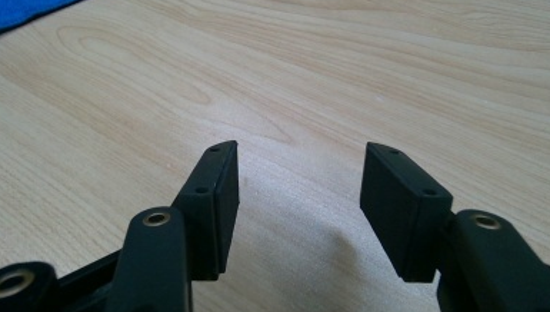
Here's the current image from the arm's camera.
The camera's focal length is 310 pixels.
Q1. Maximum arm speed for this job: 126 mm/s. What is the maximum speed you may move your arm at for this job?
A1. My maximum arm speed for this job is 126 mm/s.

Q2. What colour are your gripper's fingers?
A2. Black

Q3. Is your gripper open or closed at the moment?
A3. Open

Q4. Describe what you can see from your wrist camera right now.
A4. I see my two dark gripper fingers reaching in from the bottom of the view, over a pale surface with a wood-grain pattern. Something blue is partly visible in the top left corner. There is nothing between my fingers.

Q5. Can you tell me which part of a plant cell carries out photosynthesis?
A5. The chloroplast

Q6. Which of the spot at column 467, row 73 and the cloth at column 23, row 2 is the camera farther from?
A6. The cloth at column 23, row 2

